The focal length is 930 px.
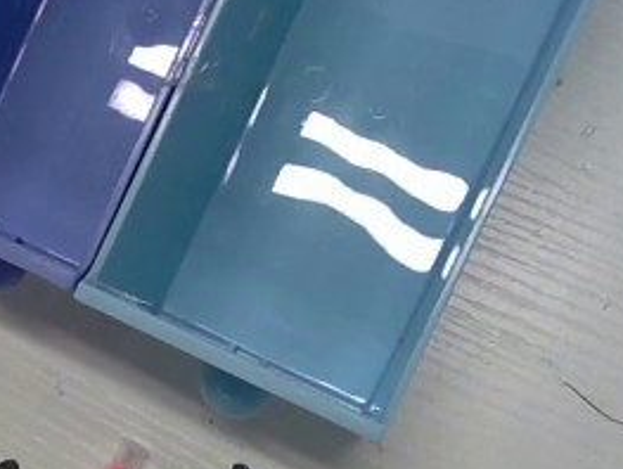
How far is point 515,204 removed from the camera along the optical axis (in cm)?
27.7

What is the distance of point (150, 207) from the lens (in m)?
0.22

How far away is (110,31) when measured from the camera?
0.941 feet

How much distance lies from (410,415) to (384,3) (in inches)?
4.66

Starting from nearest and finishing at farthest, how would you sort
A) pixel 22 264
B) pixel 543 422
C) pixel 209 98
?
pixel 22 264, pixel 209 98, pixel 543 422

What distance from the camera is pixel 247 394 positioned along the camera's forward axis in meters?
0.23

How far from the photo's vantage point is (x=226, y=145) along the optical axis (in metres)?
0.27

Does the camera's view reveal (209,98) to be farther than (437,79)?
No

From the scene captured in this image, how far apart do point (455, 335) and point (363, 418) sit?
0.267 ft

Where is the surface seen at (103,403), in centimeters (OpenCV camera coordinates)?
(-6.2, 5.0, 27.0)

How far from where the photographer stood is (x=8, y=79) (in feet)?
0.93

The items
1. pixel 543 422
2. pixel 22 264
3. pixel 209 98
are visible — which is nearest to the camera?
pixel 22 264

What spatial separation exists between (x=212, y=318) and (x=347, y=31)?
0.299 feet

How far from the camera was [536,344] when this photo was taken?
270 mm

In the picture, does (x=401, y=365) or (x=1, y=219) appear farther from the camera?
(x=1, y=219)

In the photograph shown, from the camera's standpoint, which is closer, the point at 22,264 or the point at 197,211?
the point at 22,264

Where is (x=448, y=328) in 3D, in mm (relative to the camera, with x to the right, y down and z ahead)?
(38, 27, 271)

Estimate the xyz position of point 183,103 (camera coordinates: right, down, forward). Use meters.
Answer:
(-0.029, -0.030, 0.216)

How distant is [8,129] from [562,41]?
0.16 metres

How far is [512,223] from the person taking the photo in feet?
0.91

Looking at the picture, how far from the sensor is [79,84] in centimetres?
28.4

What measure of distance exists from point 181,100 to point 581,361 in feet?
0.44

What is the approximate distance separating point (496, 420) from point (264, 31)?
0.12m
